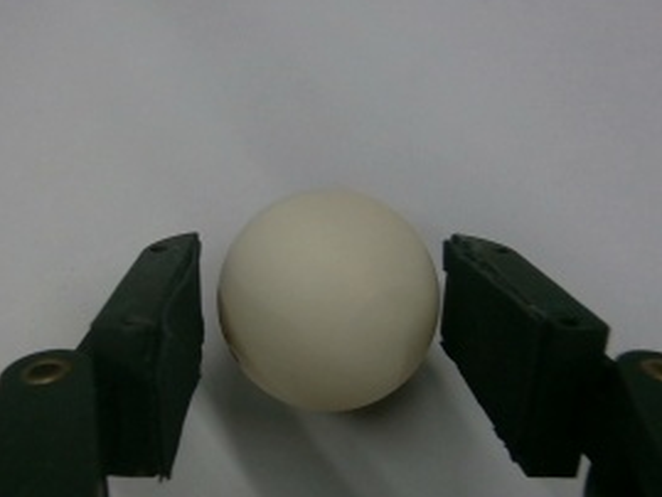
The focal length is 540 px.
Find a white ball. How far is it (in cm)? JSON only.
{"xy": [328, 289], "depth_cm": 8.0}
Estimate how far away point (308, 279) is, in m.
0.081
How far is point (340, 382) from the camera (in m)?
0.081
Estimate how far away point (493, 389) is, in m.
0.078
